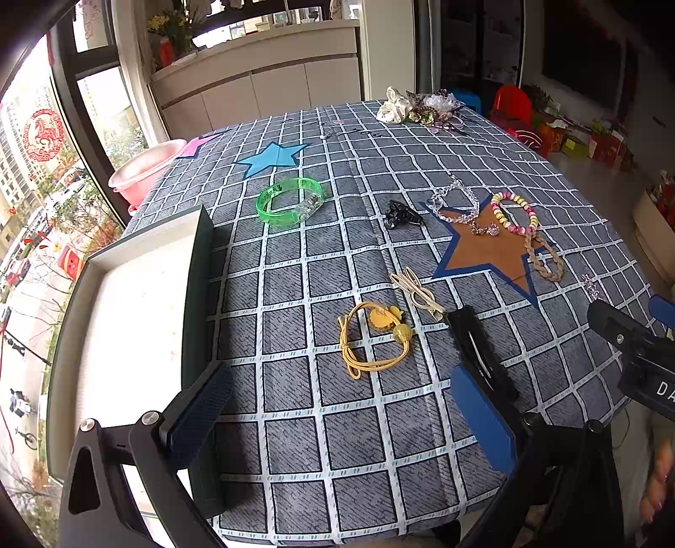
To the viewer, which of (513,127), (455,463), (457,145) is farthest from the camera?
(513,127)

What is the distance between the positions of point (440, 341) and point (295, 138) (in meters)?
0.414

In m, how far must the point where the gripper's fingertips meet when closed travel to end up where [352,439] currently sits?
0.059

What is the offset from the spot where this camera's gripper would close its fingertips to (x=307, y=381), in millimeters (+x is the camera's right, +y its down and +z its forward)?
(-22, 27, 34)

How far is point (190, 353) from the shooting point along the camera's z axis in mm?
154

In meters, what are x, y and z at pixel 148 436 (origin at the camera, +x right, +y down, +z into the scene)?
(-0.057, 0.043, 0.052)

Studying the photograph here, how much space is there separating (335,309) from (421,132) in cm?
38.8

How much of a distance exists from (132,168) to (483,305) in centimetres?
140.9

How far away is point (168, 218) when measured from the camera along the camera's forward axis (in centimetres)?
24.9

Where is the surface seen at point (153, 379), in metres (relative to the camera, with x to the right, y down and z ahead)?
(-0.154, 0.075, 0.164)

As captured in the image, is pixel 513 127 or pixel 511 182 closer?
pixel 511 182

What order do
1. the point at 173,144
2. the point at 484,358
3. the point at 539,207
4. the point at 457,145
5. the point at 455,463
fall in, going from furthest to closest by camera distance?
the point at 173,144, the point at 457,145, the point at 539,207, the point at 484,358, the point at 455,463

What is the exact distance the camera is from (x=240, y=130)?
0.500 m

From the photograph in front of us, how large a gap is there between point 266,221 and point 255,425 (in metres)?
0.200

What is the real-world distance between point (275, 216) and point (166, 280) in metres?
0.134

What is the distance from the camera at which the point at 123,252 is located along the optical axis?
0.248m

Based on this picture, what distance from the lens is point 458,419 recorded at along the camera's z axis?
0.139m

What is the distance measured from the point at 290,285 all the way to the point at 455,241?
156 mm

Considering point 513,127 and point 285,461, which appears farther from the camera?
point 513,127

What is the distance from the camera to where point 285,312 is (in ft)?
0.651

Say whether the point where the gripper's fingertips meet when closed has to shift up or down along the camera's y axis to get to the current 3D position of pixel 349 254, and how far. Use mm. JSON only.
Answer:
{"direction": "up", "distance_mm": 64}

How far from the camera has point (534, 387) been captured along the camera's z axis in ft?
0.464

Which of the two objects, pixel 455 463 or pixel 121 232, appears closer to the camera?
pixel 455 463

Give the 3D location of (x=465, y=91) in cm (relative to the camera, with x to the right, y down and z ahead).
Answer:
(80.1, -126.2, 116.9)

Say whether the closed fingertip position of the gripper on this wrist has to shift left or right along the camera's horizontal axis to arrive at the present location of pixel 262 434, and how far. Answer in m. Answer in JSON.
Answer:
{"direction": "left", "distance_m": 0.050}

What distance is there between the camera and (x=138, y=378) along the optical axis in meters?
0.164

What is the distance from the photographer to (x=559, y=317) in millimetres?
168
